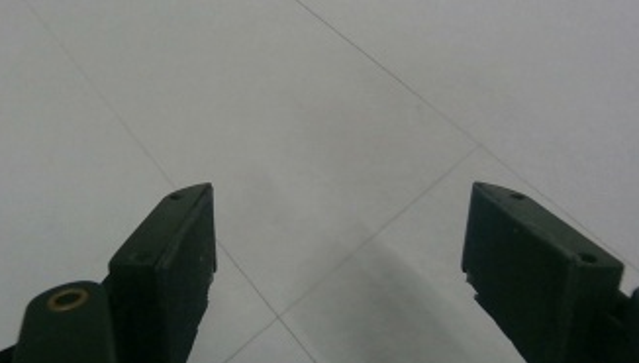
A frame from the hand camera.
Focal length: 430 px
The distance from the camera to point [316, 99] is 16.6 cm.
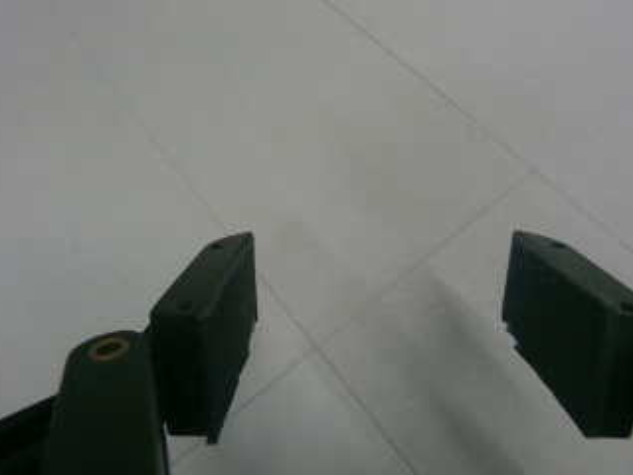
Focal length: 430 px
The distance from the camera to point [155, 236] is 14.2 cm.
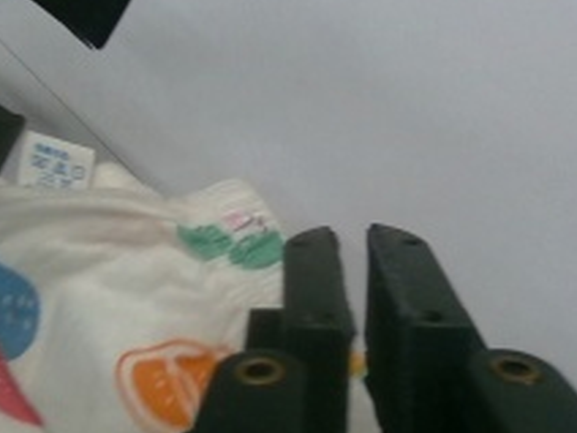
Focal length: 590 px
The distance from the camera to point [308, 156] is 21.3 cm.
